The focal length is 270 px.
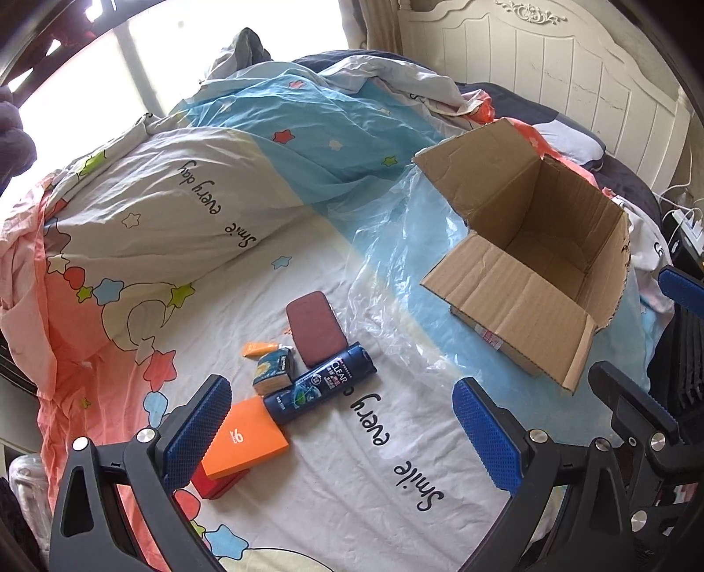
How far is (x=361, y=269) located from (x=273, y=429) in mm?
242

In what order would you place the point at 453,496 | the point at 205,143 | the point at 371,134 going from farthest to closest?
the point at 371,134 → the point at 205,143 → the point at 453,496

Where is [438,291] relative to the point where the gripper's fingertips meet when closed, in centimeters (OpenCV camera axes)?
(7.1, -4.2, 6.0)

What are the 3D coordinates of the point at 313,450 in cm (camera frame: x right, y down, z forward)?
(-3.3, 17.2, 27.8)

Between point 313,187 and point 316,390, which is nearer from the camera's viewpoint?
point 316,390

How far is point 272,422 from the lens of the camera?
0.934ft

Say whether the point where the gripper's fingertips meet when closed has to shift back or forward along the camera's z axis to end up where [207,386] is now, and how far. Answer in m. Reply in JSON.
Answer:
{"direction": "back", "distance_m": 0.037}

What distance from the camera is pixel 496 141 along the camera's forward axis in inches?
10.35

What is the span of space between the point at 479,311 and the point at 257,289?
1.130 ft

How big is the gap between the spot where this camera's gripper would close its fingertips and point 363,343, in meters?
0.22

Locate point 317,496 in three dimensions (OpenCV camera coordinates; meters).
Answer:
(-0.027, 0.219, 0.247)

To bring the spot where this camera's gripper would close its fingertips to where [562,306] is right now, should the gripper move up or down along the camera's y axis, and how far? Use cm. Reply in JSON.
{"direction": "up", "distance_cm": 3.1}

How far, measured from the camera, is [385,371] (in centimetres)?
32.1

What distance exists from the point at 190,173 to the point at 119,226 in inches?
5.98

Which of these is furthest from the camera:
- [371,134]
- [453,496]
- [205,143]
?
[371,134]

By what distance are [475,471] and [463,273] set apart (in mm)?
225

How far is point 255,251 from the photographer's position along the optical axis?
47.6 cm

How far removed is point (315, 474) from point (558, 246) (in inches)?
19.93

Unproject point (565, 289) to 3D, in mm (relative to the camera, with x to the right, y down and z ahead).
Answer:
(354, -19, 321)

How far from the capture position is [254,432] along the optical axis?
0.27m

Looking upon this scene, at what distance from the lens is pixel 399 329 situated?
0.33 m

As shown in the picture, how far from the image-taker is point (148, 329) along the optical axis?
1.381 feet

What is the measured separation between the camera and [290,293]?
410 millimetres

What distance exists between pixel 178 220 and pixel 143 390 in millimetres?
294

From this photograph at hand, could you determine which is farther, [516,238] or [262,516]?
[516,238]

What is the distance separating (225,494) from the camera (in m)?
0.25
